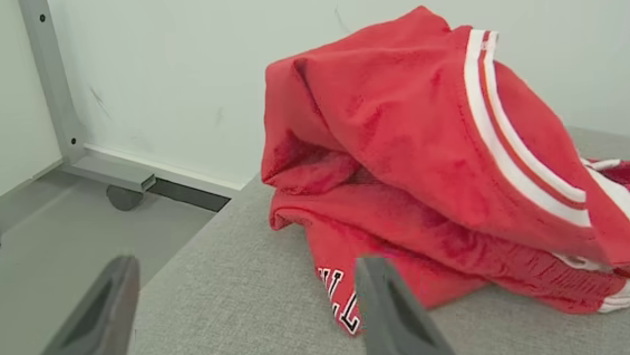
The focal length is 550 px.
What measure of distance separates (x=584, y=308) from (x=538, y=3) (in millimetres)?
437

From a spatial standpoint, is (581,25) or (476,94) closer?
(476,94)

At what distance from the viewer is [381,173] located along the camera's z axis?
0.27 metres

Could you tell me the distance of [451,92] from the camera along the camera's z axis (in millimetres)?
290

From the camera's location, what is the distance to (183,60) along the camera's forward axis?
83.0cm

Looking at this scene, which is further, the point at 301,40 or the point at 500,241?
the point at 301,40

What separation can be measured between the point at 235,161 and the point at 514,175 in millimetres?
680

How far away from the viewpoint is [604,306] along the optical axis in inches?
10.77

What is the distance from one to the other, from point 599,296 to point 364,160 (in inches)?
5.02

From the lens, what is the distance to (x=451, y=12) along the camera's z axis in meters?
0.66

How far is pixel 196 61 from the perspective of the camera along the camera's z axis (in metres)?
0.82

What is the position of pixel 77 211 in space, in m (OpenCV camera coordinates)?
(-0.444, 0.061, 0.962)

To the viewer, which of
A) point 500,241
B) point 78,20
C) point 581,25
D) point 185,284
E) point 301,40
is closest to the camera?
point 500,241

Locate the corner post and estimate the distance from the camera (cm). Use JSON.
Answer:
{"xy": [50, 79], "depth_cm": 85.5}

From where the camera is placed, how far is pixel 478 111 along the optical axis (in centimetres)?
27.8

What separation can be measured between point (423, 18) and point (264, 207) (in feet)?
0.51

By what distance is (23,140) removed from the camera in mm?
843

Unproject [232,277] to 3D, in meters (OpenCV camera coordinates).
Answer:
(-0.050, 0.059, 0.318)
